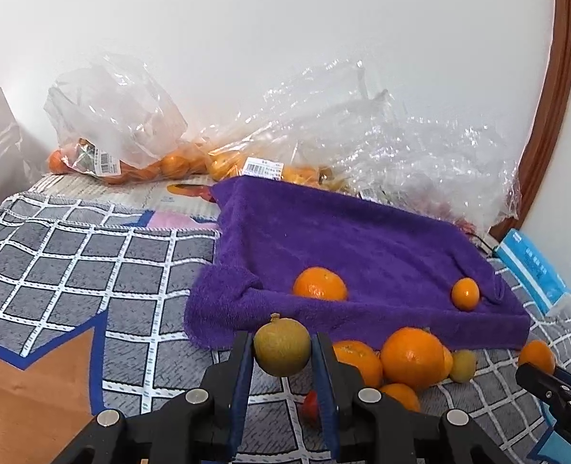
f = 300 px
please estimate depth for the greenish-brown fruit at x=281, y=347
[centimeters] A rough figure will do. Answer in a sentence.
Looking through the camera, the greenish-brown fruit at x=281, y=347 is about 11 cm away.
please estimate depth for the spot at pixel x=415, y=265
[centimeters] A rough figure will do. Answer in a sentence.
Looking through the camera, the spot at pixel x=415, y=265 is about 32 cm away.
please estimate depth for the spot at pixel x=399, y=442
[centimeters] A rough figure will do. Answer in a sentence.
Looking through the camera, the spot at pixel x=399, y=442 is about 5 cm away.
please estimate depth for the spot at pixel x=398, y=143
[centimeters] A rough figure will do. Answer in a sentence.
Looking through the camera, the spot at pixel x=398, y=143 is about 40 cm away.
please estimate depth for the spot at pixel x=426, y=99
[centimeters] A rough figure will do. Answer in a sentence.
Looking through the camera, the spot at pixel x=426, y=99 is about 47 cm away.
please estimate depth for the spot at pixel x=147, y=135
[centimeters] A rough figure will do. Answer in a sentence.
Looking through the camera, the spot at pixel x=147, y=135 is about 27 cm away.
